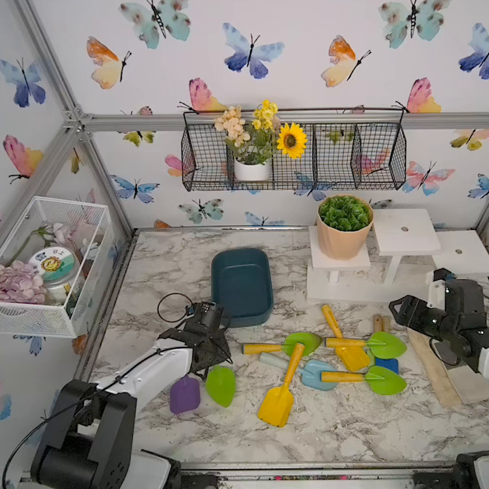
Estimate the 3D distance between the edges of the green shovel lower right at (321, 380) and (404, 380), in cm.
20.9
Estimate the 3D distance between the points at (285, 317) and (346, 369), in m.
0.219
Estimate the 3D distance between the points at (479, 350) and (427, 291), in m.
0.210
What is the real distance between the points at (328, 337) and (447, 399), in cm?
31.7
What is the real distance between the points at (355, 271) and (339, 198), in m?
0.291
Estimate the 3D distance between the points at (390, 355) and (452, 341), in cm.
29.4
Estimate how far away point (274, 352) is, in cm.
96.1
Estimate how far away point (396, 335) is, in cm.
99.4
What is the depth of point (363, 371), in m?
0.922
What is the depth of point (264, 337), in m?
0.988
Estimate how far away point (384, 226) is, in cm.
92.3
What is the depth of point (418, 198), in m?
1.170
